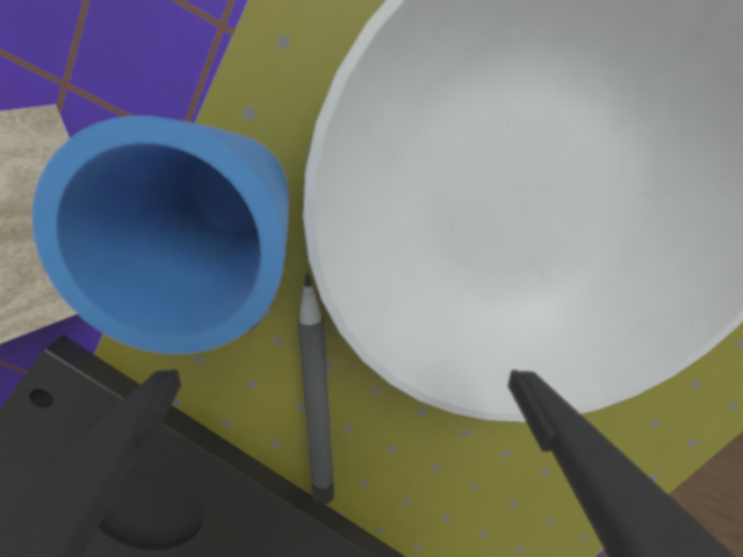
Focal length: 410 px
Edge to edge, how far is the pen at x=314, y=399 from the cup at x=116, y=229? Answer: 2.0 centimetres
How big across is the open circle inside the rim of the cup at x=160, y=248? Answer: 4.1 centimetres
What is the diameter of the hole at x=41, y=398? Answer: 0.9 centimetres
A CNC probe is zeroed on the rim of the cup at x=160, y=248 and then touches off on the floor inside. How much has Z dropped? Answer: 6.8 centimetres
